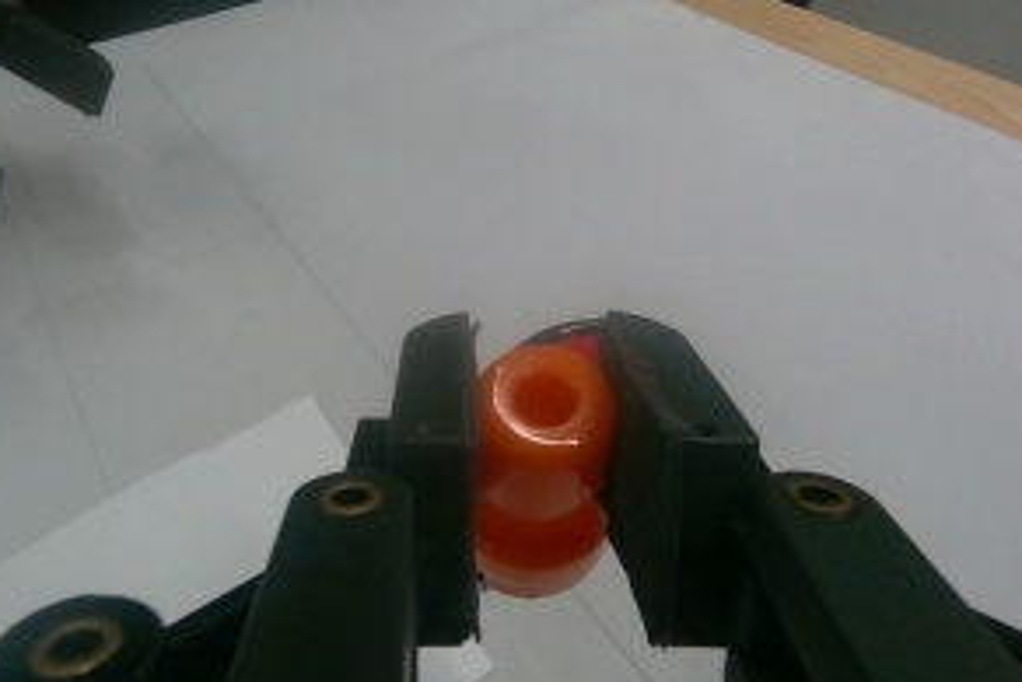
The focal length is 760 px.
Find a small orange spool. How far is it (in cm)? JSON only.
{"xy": [547, 410], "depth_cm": 9.6}
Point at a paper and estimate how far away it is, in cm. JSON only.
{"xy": [169, 540], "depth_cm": 21.0}
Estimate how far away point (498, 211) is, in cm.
31.7
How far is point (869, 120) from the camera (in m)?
0.36
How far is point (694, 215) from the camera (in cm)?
30.8
